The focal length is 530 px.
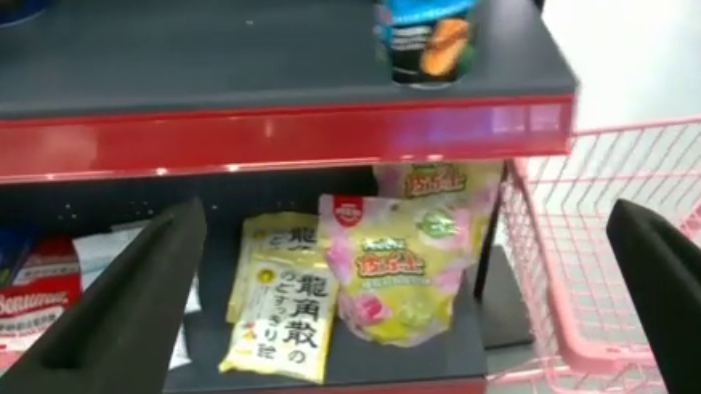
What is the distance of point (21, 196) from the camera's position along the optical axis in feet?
2.610

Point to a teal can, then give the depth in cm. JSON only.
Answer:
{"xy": [432, 10], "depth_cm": 31.0}

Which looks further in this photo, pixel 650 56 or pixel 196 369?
pixel 650 56

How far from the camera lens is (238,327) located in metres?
0.677

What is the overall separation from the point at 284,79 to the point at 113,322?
294mm

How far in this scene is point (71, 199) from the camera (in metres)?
0.802

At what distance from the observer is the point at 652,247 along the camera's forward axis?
10.9 centimetres

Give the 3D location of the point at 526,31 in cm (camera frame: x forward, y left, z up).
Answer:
(39.3, -12.7, 11.9)

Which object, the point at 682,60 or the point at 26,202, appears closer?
the point at 26,202

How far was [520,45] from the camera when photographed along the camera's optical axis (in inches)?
14.93

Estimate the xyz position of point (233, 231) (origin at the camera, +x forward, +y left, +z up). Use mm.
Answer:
(822, 178, -54)

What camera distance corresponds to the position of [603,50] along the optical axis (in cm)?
209.0

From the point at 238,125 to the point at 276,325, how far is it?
389 millimetres

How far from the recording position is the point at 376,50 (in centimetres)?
38.5

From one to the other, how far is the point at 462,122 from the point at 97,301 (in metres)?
0.289

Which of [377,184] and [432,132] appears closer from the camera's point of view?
[432,132]

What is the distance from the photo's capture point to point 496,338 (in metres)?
1.173

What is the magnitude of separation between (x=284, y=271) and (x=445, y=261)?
0.241 meters

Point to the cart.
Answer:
(687, 220)
